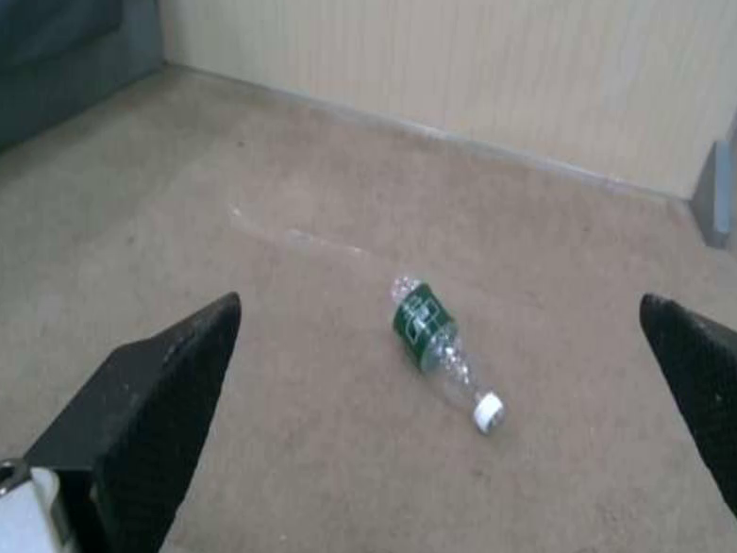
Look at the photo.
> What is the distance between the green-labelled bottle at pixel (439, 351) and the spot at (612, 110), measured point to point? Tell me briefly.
Roughly 70.0 centimetres.
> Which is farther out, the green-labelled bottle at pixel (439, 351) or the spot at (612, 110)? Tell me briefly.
The spot at (612, 110) is the more distant one.
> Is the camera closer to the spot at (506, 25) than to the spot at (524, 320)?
no
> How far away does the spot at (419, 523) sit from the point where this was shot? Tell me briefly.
Roughly 40.9 centimetres.
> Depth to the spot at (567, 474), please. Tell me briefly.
Somewhere near 45.7 centimetres.
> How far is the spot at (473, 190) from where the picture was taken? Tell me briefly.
Somewhere near 89.2 centimetres.
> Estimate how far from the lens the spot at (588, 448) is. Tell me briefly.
It's 48.1 centimetres away.
